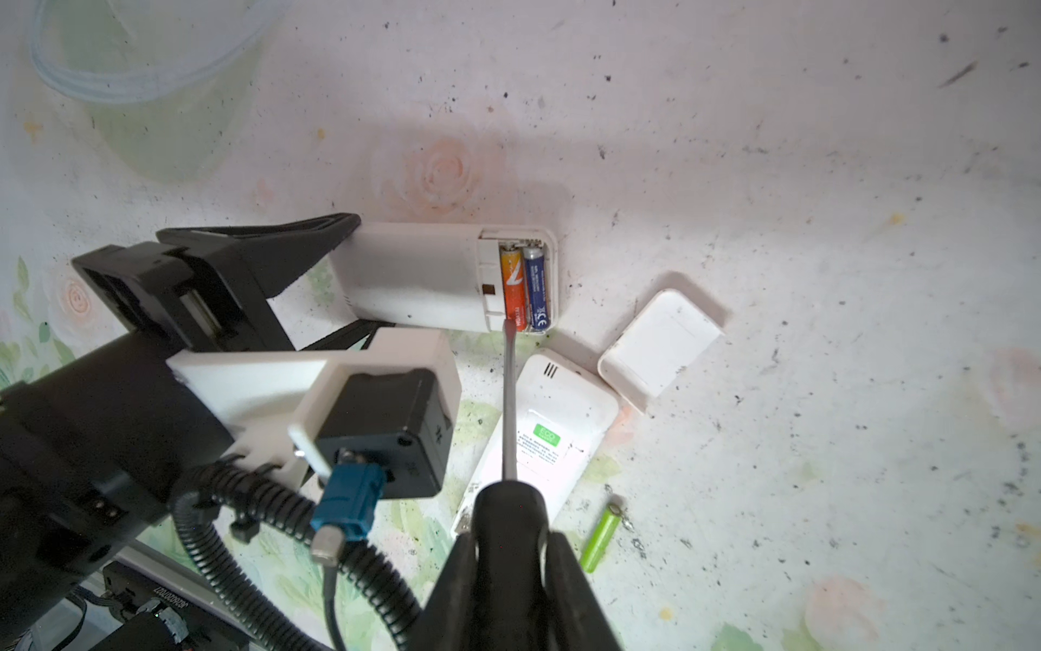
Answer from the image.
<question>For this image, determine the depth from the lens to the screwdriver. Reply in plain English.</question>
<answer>From where the picture was taken, the screwdriver is about 5.3 inches away.</answer>
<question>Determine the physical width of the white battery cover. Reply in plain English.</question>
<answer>The white battery cover is roughly 1.4 inches across.</answer>
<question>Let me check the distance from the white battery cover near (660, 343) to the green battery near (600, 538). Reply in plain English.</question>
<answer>The 3D distance between the white battery cover and the green battery comes to 4.4 inches.</answer>
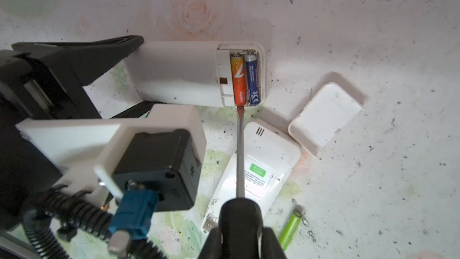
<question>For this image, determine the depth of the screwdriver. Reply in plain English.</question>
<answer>From where the picture was taken, the screwdriver is about 5.2 inches away.</answer>
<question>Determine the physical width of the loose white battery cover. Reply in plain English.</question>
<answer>The loose white battery cover is roughly 1.4 inches across.</answer>
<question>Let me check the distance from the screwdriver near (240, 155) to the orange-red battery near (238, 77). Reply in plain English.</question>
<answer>The 3D distance between the screwdriver and the orange-red battery comes to 2.5 inches.</answer>
